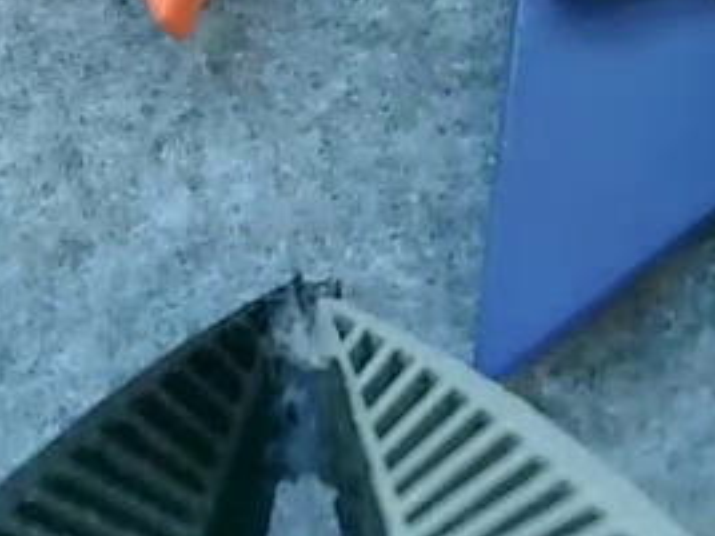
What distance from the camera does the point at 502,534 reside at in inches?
3.61

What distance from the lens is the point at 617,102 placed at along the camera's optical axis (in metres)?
0.12

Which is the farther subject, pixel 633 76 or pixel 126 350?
pixel 126 350

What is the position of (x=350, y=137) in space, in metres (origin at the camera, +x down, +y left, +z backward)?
(-0.015, 0.001, -0.140)

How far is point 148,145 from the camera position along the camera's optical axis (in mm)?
145

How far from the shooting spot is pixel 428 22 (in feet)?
0.45

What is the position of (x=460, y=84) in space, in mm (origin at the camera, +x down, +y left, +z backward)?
(-21, -12, -137)

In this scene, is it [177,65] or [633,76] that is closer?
[633,76]

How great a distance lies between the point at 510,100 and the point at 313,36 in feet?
0.09

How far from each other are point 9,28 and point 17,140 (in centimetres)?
1.4

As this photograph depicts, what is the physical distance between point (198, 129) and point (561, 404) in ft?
0.17

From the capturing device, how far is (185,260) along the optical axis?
14.4 centimetres

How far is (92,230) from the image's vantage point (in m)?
0.15

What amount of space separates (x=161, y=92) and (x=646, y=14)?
58 millimetres

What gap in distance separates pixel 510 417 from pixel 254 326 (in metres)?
0.03

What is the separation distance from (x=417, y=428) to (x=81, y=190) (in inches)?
2.46

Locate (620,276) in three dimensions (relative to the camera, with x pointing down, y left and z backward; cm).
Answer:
(0.1, -2.7, -12.4)

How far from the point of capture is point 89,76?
14.7cm

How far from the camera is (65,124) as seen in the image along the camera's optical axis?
5.81 inches

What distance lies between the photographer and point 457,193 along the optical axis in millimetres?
137
